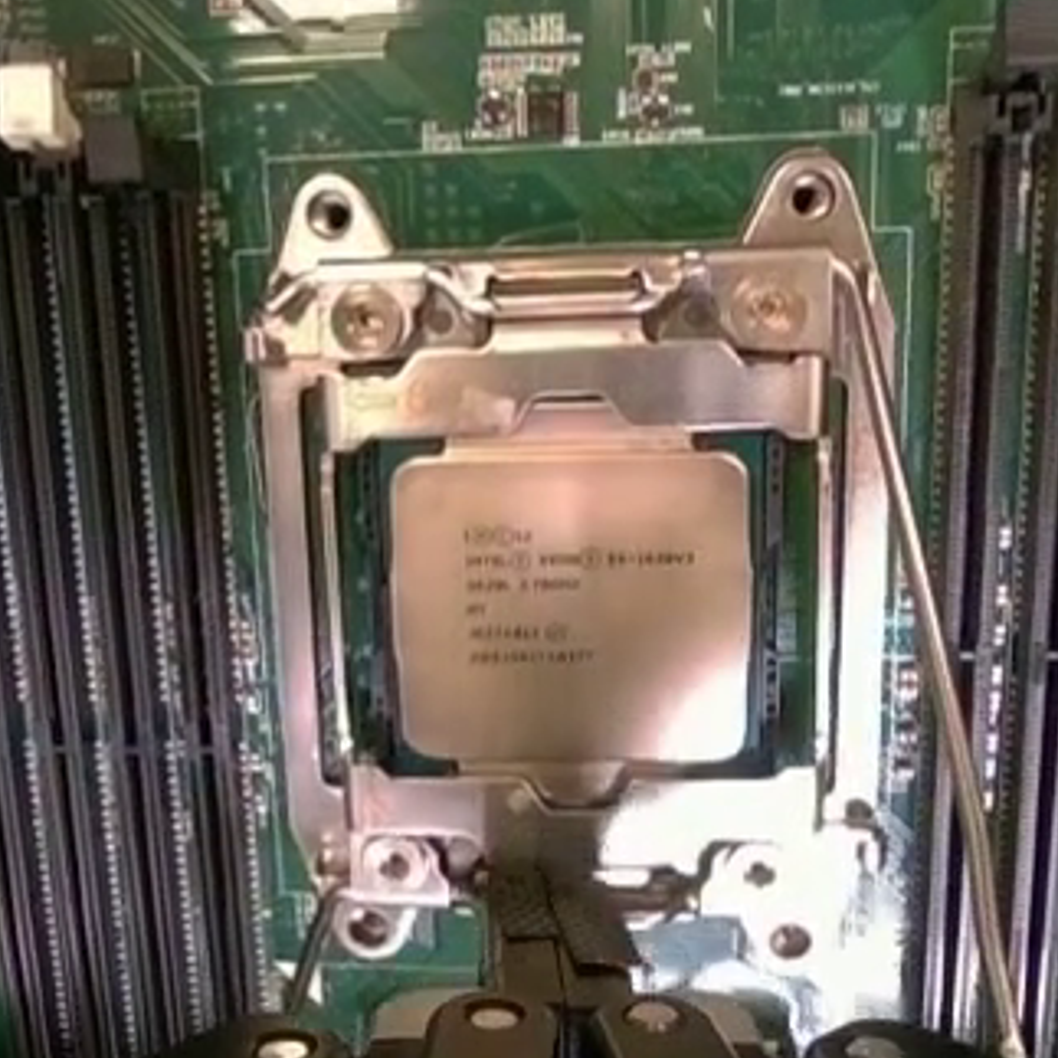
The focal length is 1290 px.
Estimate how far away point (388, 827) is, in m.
0.17
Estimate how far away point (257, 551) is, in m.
0.17
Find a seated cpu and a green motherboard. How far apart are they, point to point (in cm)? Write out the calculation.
Seated cpu: pixel (571, 601), depth ≈ 15.5 cm
Green motherboard: pixel (715, 11), depth ≈ 14.6 cm
Difference in the image plane ≈ 6.9 cm
Depth difference = 15.5 − 14.6 = 0.9 cm
Total distance = √(difference in the image plane² + depth difference²) = √(6.9² + 0.9²) = 7.0 cm
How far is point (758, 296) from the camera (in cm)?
14.6
